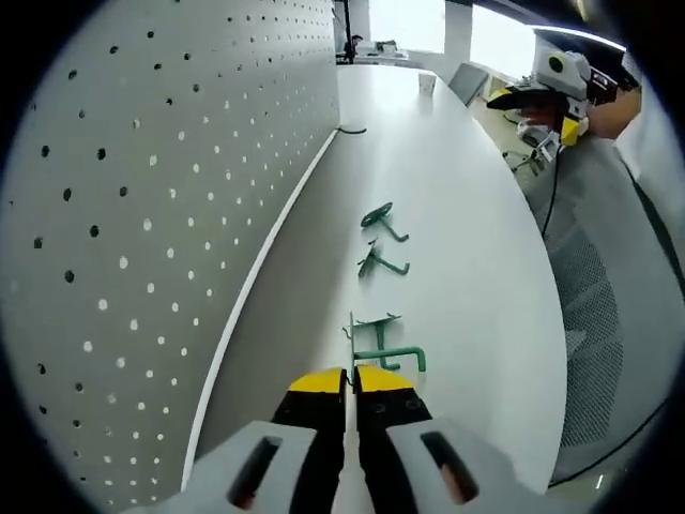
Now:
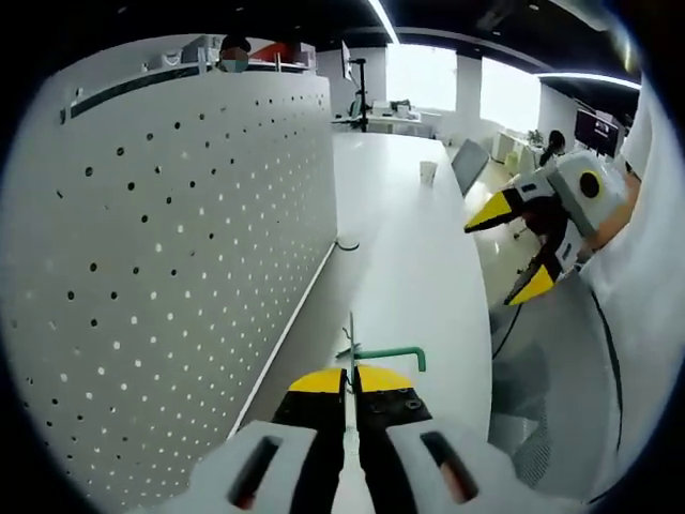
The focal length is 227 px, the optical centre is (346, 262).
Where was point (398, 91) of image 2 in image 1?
[383, 33]
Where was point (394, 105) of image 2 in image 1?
[379, 45]
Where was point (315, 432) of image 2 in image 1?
on the gripper
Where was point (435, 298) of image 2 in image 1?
[463, 172]
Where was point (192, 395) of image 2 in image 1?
[132, 257]
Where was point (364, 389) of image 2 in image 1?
on the gripper
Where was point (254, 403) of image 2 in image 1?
[247, 304]
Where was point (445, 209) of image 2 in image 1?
[451, 111]
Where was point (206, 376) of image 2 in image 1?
[161, 223]
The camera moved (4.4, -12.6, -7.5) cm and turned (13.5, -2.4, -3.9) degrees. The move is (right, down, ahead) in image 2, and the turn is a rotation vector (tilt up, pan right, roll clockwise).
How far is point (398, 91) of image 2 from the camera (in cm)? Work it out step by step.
In image 1: (383, 33)
Lens distortion: too large to triangulate
Depth by eye ~ 383.6 cm
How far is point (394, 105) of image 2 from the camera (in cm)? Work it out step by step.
In image 1: (379, 45)
Lens distortion: too large to triangulate
Depth by eye ~ 304.7 cm
